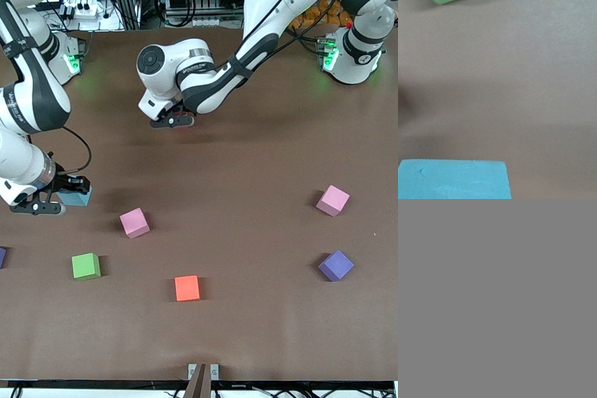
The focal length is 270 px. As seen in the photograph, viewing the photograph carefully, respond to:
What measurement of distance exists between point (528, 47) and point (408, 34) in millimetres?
125

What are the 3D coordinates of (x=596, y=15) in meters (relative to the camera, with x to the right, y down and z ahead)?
(0.095, -0.081, 0.281)

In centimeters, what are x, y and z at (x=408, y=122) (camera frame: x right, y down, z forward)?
(-10.1, 2.6, 29.5)

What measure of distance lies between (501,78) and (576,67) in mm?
77

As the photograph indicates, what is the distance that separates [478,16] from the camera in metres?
0.279

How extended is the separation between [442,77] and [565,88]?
129mm

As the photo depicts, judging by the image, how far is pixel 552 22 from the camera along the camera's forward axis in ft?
0.922

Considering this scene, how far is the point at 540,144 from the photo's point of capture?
301 millimetres

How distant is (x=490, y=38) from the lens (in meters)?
0.283

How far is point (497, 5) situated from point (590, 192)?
228 millimetres

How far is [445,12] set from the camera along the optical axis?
0.278 m

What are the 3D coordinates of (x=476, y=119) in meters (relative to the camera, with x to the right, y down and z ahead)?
(-0.023, 0.022, 0.296)

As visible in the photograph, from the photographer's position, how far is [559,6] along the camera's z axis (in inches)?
10.98

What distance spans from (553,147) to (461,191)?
0.611 feet

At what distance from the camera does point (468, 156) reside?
0.992 ft

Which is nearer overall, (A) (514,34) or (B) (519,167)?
(A) (514,34)

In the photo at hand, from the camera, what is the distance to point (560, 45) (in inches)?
11.21

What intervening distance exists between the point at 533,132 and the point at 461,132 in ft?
0.262

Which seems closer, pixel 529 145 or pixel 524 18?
pixel 524 18

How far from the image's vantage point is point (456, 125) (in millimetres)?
296
